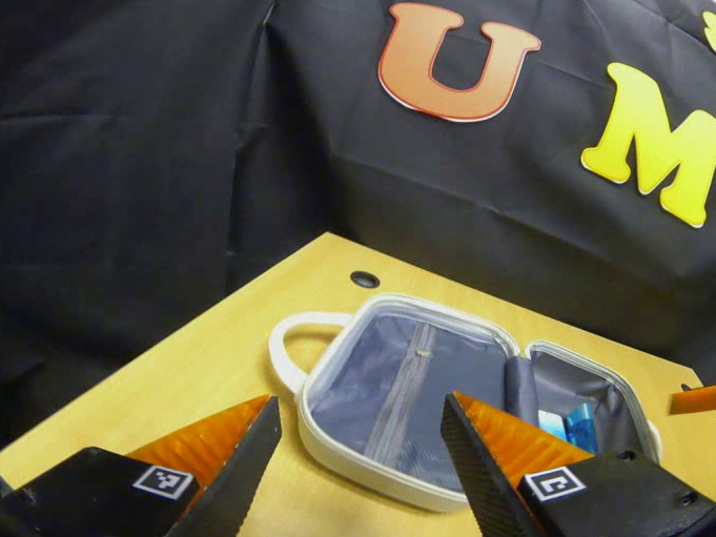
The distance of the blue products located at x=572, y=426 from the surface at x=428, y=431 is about 244 millimeters.
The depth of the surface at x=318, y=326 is 399 millimeters.
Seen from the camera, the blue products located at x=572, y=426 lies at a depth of 324 millimeters.
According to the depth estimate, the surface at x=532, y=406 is 270 millimeters from the camera.
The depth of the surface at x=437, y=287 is 612 millimeters.
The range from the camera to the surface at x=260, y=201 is 680 millimeters.
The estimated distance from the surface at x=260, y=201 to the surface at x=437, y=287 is 418 millimeters.
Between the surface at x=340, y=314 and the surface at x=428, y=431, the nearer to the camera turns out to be the surface at x=428, y=431.
